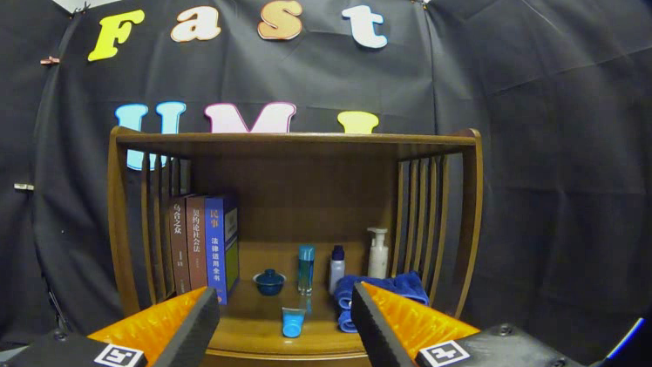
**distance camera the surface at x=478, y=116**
Approximately 1.056 meters

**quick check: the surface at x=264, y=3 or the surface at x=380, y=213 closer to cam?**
The surface at x=380, y=213

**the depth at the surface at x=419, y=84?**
Approximately 1.170 meters

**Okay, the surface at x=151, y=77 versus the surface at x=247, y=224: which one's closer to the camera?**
The surface at x=247, y=224

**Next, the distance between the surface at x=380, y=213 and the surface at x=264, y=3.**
Approximately 1.189 meters

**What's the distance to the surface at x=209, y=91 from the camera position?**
Approximately 1.018 meters

